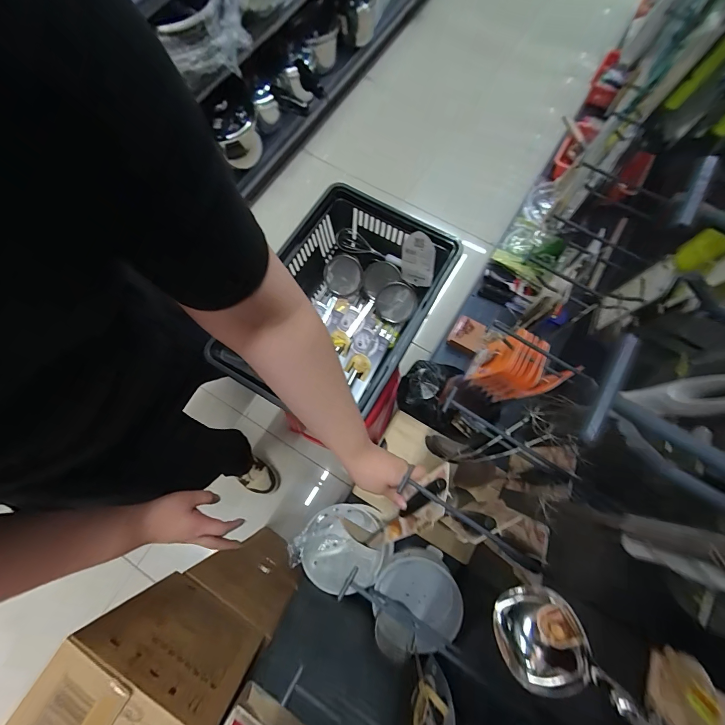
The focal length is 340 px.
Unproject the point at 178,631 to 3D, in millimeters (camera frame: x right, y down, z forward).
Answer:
(-286, 418, 521)

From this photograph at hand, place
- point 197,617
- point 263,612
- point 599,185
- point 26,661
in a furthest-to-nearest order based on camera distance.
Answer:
point 26,661 → point 263,612 → point 599,185 → point 197,617

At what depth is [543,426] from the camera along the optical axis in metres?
0.414

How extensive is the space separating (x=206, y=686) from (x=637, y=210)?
1017mm

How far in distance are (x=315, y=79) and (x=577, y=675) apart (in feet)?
6.425

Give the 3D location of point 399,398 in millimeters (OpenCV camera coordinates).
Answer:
(122, 120, 1118)

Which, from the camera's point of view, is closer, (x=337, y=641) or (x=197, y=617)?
(x=197, y=617)

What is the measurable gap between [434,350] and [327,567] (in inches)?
33.07

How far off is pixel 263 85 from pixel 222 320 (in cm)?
157.4

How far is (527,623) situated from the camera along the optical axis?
0.315 metres

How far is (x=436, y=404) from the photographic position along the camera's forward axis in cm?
108.3

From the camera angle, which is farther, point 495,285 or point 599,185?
point 495,285

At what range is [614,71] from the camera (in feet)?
4.785

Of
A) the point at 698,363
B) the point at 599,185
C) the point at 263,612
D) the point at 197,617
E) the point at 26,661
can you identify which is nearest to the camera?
the point at 698,363

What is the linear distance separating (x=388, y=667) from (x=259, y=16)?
1.910 meters

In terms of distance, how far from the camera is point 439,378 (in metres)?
1.120

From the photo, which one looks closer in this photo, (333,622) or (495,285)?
(333,622)

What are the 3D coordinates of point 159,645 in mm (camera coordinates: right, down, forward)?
(-290, 403, 478)

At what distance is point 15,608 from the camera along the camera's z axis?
128.1 cm

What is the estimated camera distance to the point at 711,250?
305 mm

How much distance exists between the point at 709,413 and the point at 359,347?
0.639 m

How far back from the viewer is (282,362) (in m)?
0.368

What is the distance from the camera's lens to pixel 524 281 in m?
1.268
